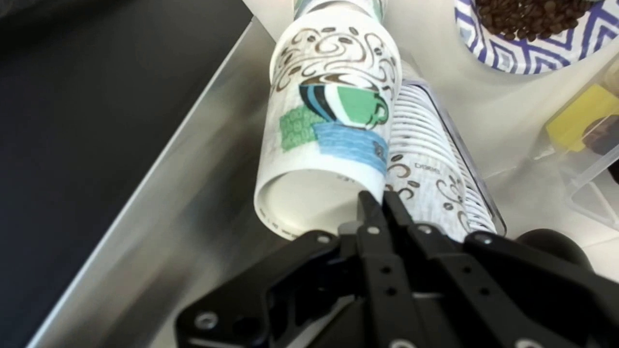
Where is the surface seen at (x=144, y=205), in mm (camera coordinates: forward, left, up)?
(154, 72, -13)

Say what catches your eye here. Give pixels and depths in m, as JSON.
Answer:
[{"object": "held cups", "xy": [333, 97], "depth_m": 0.170}]

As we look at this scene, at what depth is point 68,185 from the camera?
12.9 cm

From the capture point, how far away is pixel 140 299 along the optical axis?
0.14 metres

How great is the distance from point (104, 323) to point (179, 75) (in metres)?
0.14

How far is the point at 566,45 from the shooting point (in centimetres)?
31.5

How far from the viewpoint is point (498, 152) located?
420mm

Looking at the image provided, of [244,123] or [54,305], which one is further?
[244,123]

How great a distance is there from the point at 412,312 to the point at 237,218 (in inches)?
6.44

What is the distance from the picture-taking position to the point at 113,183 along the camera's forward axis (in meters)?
0.14

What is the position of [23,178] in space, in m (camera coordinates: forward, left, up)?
(0.119, 0.096, -0.001)

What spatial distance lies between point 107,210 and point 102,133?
0.118 feet

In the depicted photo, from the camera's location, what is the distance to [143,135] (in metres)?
0.17

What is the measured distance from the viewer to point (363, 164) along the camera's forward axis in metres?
0.16

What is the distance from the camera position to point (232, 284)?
98 millimetres

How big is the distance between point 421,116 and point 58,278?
0.728 ft

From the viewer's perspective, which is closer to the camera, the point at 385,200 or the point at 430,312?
the point at 430,312

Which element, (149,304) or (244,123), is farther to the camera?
(244,123)
